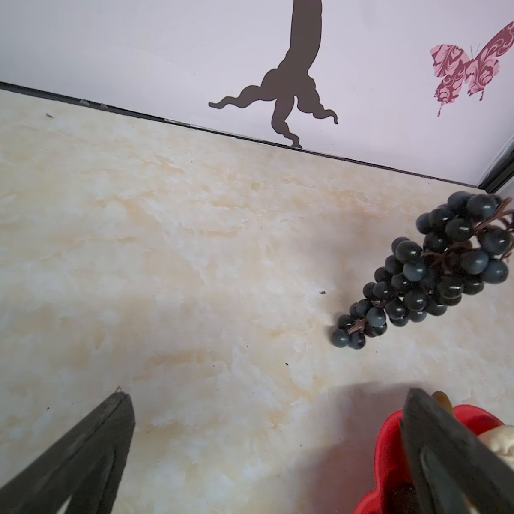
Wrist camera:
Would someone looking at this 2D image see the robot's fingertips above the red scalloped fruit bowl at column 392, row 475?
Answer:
Yes
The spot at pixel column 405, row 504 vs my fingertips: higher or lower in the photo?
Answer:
Lower
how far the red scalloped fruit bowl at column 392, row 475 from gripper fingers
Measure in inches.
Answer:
About 7.8 inches
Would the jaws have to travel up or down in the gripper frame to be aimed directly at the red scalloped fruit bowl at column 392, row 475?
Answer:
Down
